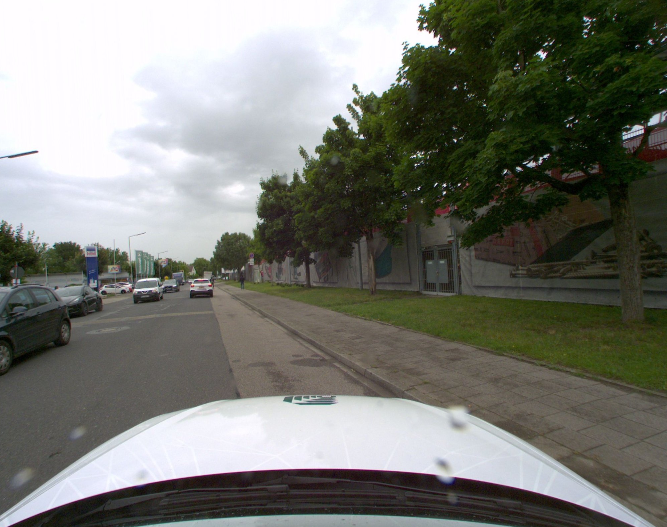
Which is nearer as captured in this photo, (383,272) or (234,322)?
(234,322)

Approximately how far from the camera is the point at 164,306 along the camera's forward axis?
17.9m

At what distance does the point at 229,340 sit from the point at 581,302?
373 inches

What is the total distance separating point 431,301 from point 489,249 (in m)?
2.90

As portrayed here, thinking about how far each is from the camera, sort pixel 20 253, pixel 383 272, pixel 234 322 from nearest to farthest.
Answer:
pixel 234 322
pixel 383 272
pixel 20 253

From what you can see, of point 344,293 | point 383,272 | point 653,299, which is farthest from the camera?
point 383,272

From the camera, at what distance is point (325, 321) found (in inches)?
378

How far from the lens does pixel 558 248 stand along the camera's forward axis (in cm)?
987

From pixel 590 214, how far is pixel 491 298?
3409mm

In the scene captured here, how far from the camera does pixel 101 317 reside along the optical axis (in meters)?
14.0

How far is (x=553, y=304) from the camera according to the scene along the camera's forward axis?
9.19 meters

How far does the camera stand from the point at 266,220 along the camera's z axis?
78.2ft

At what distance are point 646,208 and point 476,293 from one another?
17.7ft

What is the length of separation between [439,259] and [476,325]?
7549 millimetres

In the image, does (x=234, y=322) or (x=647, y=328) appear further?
(x=234, y=322)

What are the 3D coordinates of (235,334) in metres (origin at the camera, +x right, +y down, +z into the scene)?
(-2.62, 1.87, 8.32)

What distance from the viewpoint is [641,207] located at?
26.8 ft

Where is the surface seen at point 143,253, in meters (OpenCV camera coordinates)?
(-34.12, -1.86, 55.07)

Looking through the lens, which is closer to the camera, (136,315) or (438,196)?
(438,196)

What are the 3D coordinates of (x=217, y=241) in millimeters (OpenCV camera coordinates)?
(-24052, -4487, 64745)

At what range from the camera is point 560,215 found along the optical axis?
9789 mm

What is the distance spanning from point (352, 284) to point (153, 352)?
666 inches

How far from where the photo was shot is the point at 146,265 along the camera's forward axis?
55.4 meters
